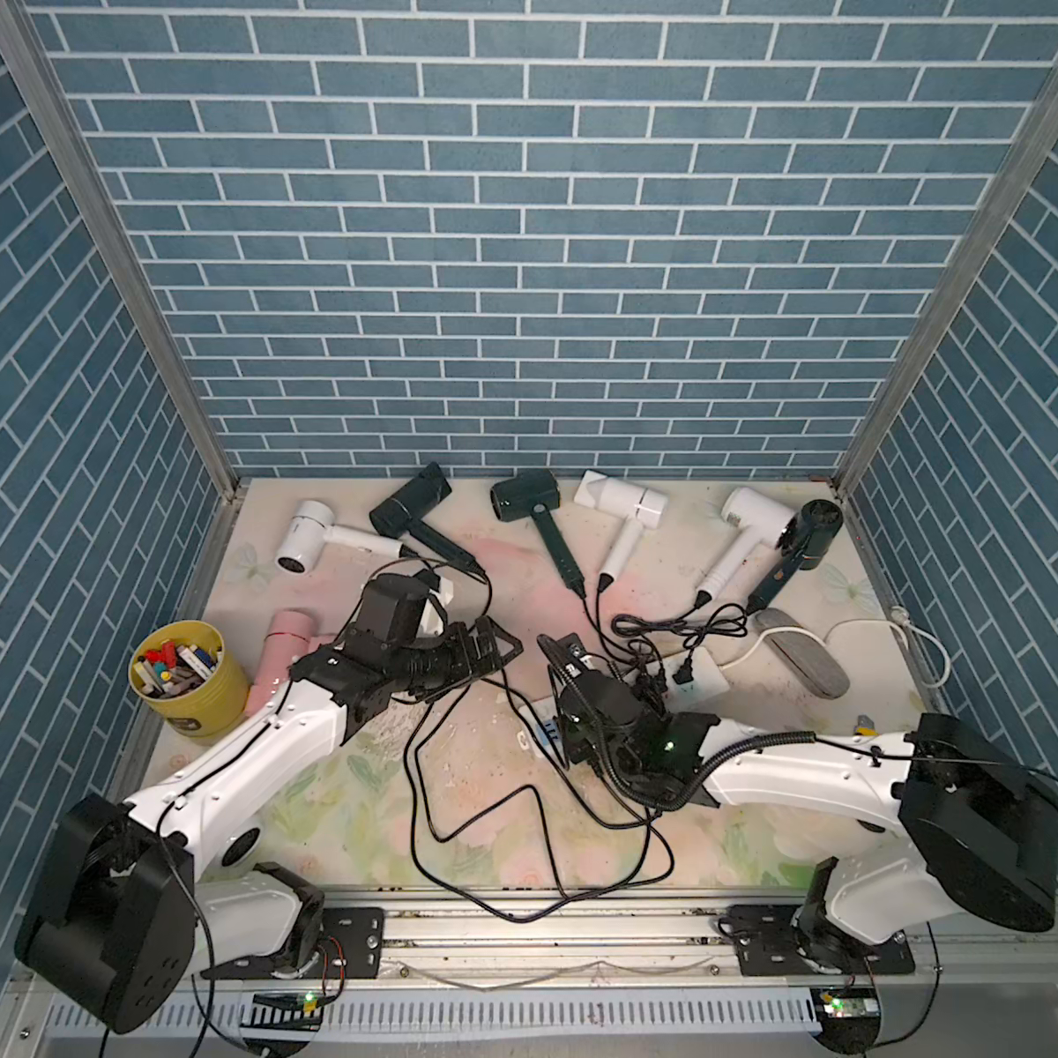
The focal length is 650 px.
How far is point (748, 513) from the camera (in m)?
1.13
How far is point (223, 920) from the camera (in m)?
0.53
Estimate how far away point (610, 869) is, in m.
0.81
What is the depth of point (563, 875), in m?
0.80
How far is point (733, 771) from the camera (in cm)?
56.7
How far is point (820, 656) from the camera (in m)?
0.98
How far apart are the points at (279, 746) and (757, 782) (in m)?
0.40
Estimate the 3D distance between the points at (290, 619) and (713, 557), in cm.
70.2
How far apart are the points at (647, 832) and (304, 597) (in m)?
0.64
